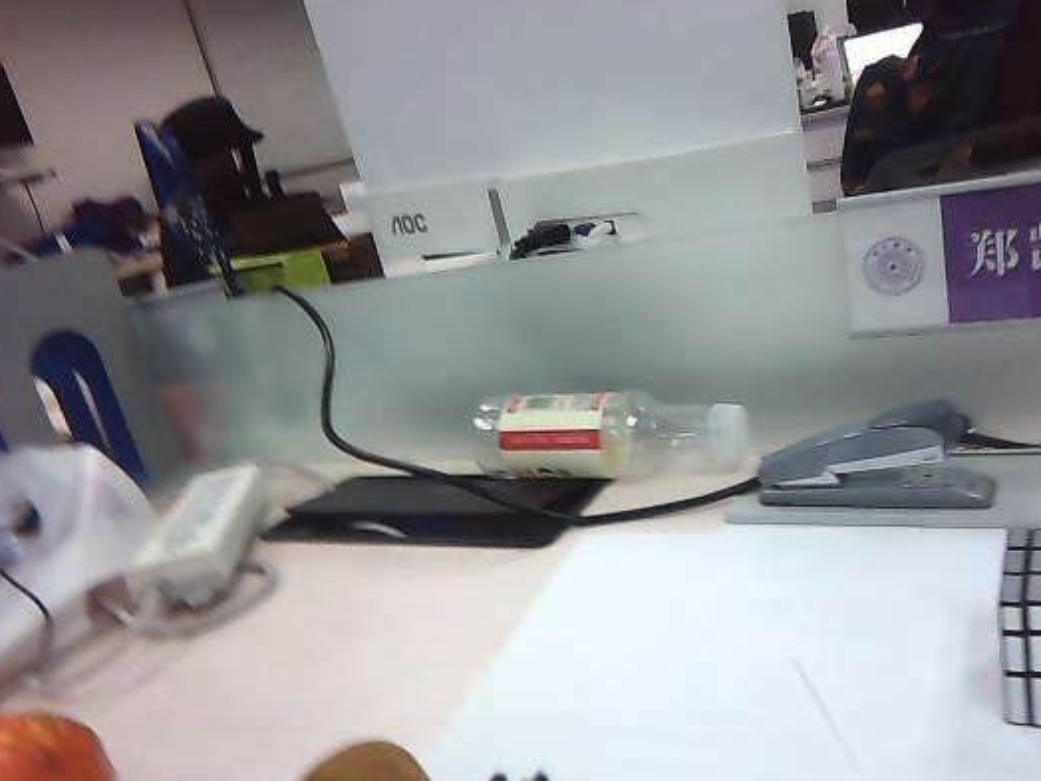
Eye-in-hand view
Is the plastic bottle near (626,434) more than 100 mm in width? no
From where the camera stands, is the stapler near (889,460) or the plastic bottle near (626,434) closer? the stapler
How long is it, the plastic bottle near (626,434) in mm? approximately 206 mm
